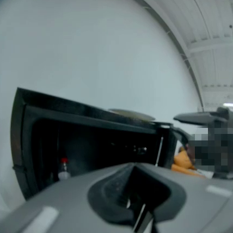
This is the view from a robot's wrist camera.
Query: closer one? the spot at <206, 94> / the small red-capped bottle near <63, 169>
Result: the small red-capped bottle near <63, 169>
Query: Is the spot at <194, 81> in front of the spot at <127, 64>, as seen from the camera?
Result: no
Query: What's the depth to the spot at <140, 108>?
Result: 68.0cm
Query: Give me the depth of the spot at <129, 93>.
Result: 62.0cm
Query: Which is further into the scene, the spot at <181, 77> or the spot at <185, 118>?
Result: the spot at <181, 77>
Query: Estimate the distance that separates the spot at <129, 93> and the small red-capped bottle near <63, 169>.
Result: 62.7cm
